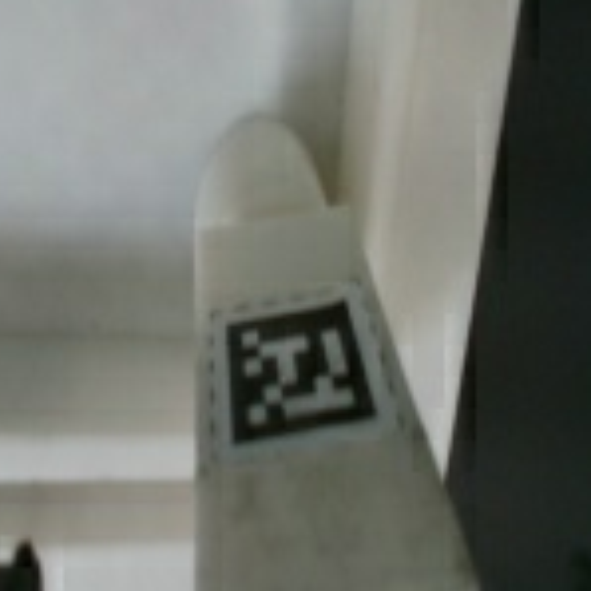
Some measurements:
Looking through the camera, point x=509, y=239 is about 178 mm away.
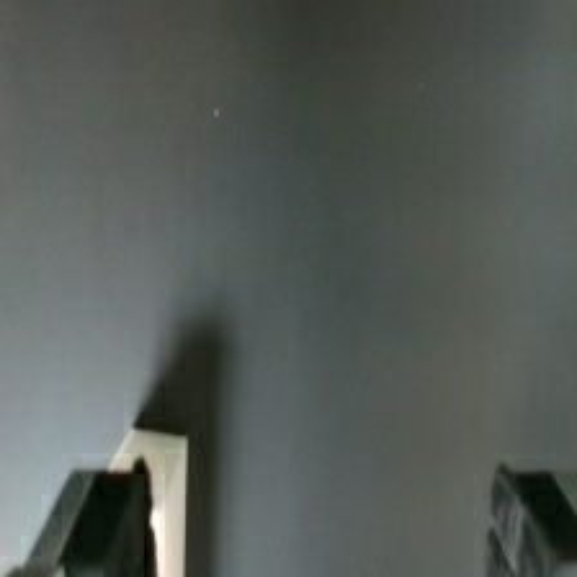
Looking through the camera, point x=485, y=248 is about 140 mm away.
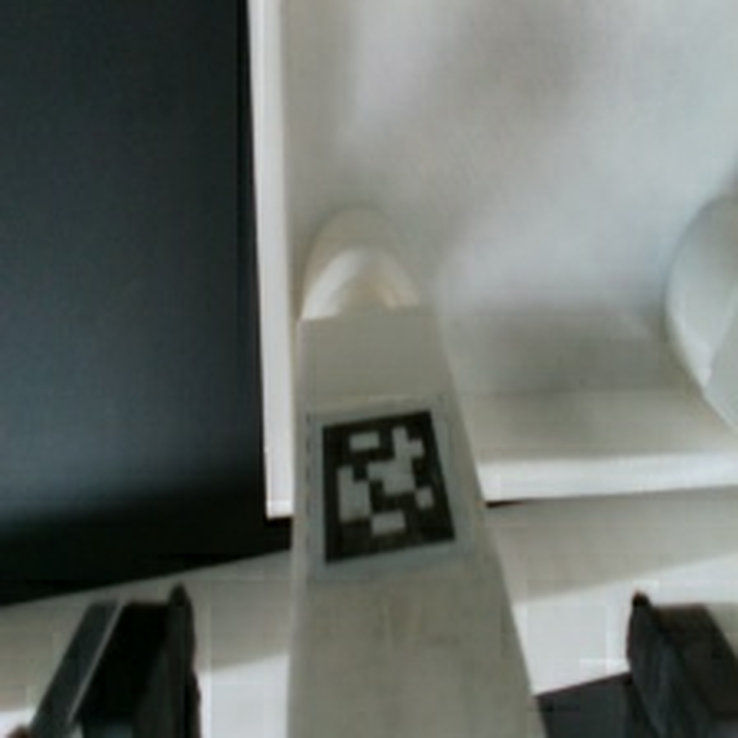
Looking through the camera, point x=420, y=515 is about 81 mm away.
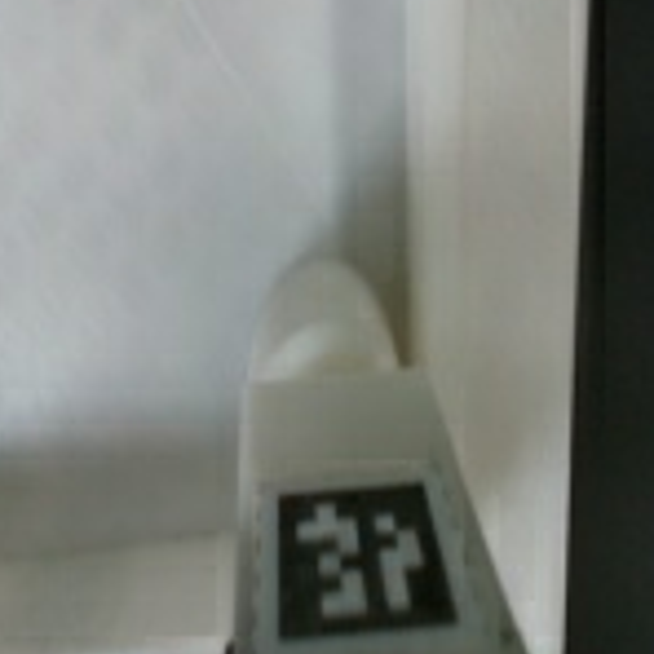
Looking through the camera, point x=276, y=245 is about 152 mm away.
